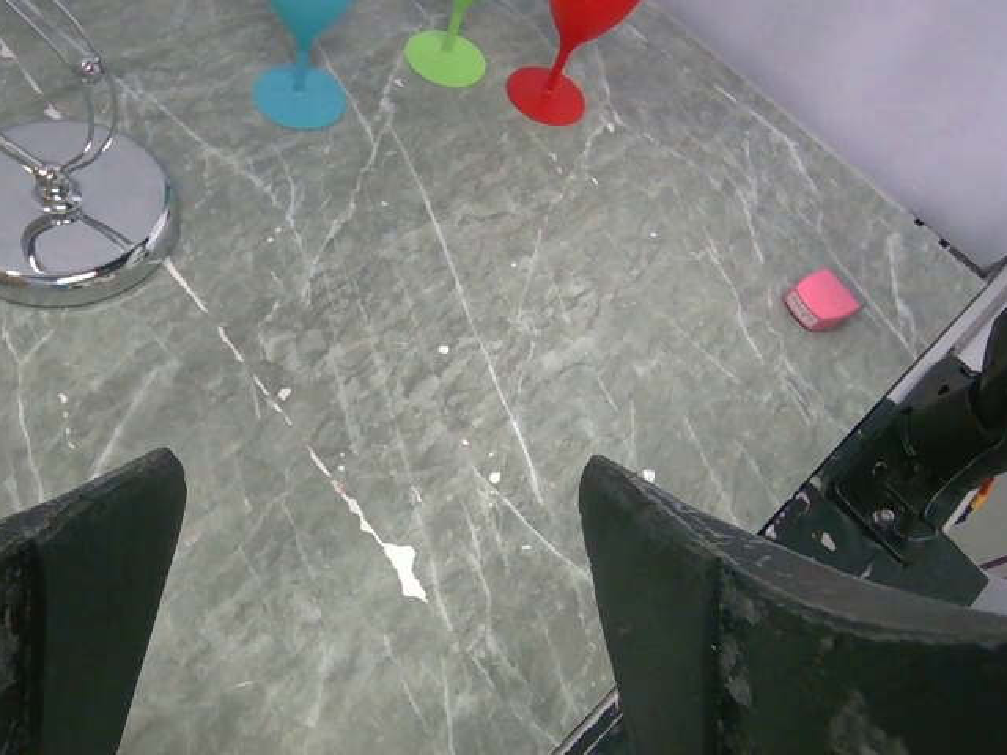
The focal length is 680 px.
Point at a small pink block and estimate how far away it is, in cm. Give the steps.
Location: (823, 305)
Edges: (798, 321), (842, 285)
Size in pixels = sqrt((842 - 798)^2 + (321 - 285)^2) = 57 px
True size: about 4.6 cm
Depth = focal length * true size / size in pixels = 680 * 4.6 / 57 = 54.9 cm
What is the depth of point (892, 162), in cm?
67.5
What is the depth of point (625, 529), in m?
0.12
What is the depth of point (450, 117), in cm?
57.5
